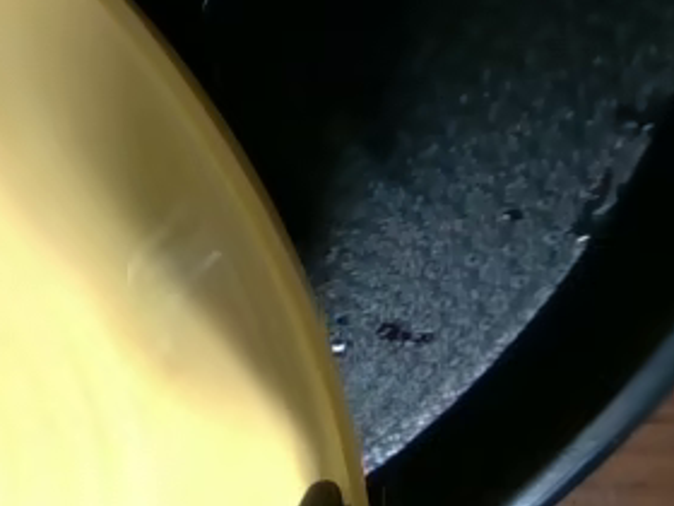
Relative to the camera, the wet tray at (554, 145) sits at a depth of 121 millimetres.
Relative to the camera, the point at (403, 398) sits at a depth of 144 millimetres.
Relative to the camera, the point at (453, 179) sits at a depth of 124 millimetres.
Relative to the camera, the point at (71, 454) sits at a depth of 125 millimetres.
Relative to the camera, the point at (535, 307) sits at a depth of 134 millimetres.
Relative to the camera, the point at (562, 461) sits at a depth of 131 millimetres.
